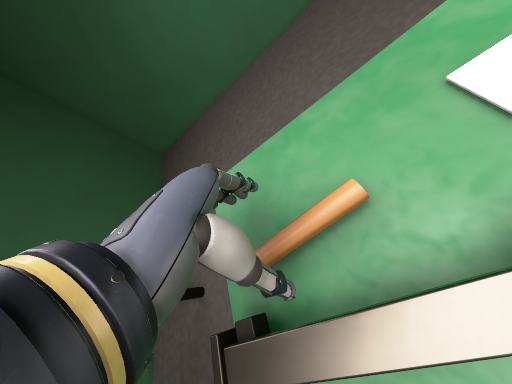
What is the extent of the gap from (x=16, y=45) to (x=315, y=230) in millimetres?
2603

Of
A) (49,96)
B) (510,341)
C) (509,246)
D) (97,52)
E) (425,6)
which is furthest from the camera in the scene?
(49,96)

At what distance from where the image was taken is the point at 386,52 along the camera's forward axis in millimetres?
244

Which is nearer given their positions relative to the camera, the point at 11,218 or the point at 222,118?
the point at 11,218

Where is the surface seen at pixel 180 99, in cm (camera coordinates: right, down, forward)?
(-86.1, -105.5, 205.5)

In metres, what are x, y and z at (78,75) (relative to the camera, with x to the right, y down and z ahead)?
(-1.638, -1.075, 1.662)

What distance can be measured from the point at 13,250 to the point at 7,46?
1611 mm

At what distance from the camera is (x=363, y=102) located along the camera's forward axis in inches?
9.41

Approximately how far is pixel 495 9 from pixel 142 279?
1.263 ft

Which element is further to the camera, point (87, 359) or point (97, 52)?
point (97, 52)

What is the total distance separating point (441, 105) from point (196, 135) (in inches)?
87.52

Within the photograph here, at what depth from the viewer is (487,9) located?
0.629ft

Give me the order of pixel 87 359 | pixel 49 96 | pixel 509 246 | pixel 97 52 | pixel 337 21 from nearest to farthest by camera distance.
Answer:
1. pixel 87 359
2. pixel 509 246
3. pixel 337 21
4. pixel 97 52
5. pixel 49 96

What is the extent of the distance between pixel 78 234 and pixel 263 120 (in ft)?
5.52

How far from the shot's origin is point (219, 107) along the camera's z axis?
6.676ft

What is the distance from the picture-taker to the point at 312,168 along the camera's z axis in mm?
250

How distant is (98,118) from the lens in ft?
6.53

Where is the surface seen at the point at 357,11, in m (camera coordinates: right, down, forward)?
(0.733, -1.303, 1.301)

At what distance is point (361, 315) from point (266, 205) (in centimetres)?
17.2

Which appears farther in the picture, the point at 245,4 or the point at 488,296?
the point at 245,4

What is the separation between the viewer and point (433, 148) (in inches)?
7.05

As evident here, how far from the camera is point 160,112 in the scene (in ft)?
6.92

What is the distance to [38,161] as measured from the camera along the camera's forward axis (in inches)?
55.17
